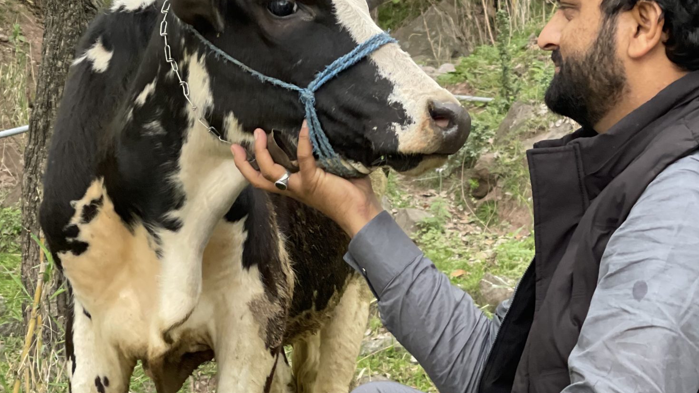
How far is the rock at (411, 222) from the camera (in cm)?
746.5
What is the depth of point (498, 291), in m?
6.020
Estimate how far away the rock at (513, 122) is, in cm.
807.0
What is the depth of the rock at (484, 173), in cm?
794.5
